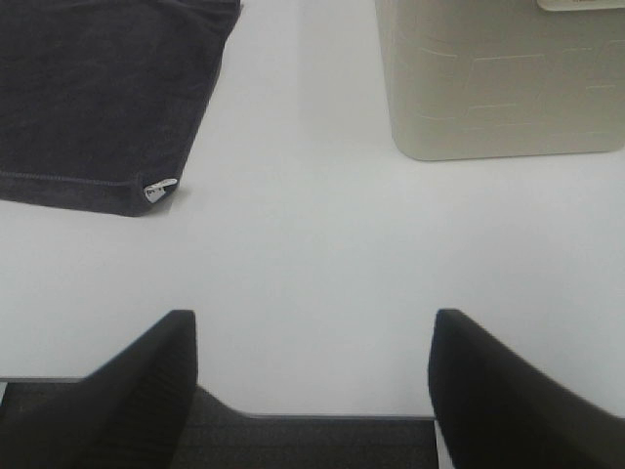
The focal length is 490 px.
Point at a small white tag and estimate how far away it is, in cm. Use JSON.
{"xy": [154, 191], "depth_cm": 44.5}
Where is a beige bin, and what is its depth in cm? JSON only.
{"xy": [491, 77], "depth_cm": 35.1}
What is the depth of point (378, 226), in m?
0.43
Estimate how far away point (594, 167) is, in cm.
44.6
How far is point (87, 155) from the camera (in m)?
0.48
